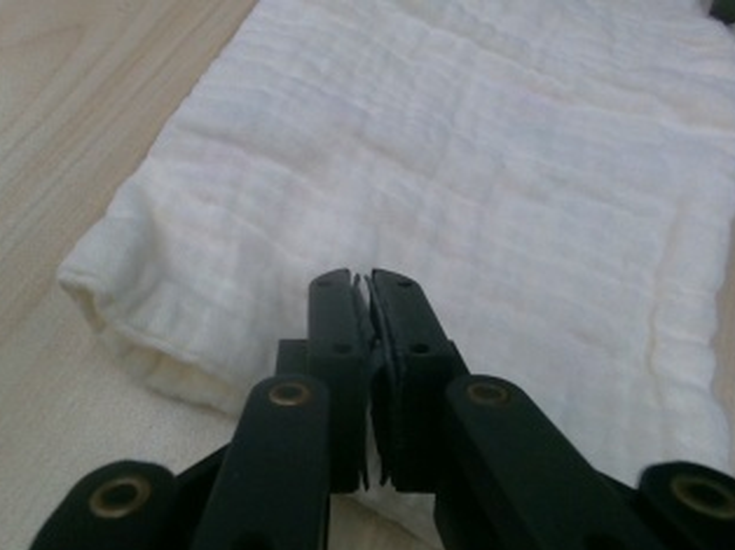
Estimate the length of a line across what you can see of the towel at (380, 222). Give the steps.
Physical size ~ 16.5 cm
Edges: (111, 204), (727, 246)
Size in pixels = sqrt((727 - 111)**2 + (246 - 204)**2) = 617 px
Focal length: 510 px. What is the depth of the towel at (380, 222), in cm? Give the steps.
Depth = focal length * physical size / size in pixels = 510 * 16.5 / 617 = 13.6 cm
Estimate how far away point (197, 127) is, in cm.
13.4
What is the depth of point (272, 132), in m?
0.135
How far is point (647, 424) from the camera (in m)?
0.105
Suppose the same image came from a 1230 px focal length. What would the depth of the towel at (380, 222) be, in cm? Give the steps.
Depth = focal length * physical size / size in pixels = 1230 * 16.5 / 617 = 32.9 cm
